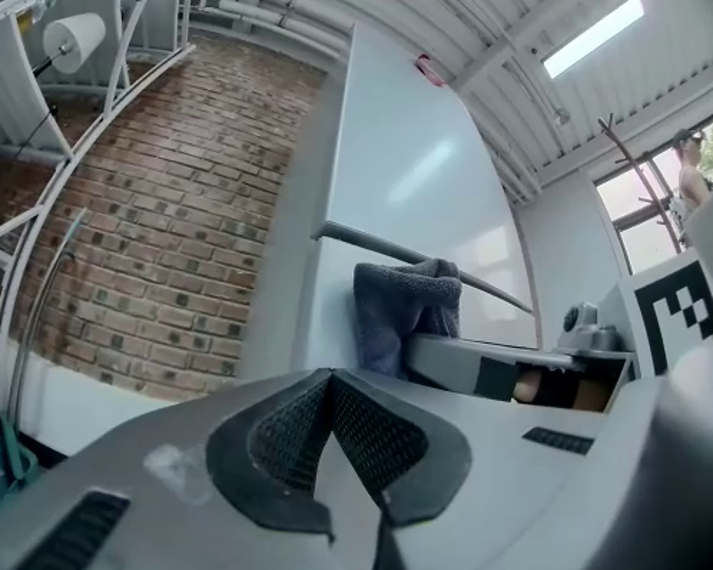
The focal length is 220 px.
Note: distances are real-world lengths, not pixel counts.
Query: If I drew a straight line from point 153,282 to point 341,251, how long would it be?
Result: approx 71.1 centimeters
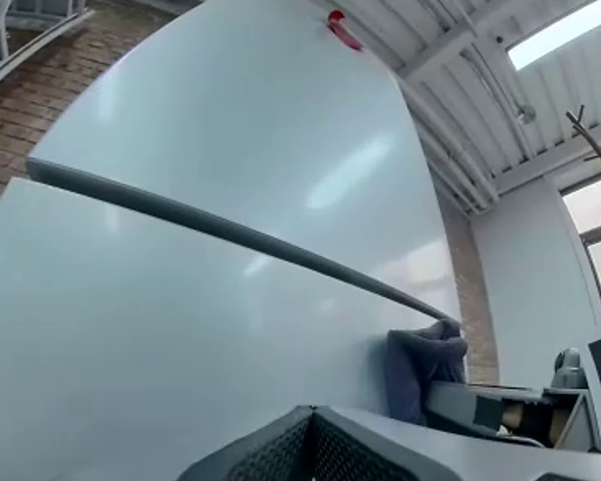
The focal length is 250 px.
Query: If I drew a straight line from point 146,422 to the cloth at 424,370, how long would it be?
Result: approx 19.6 centimeters
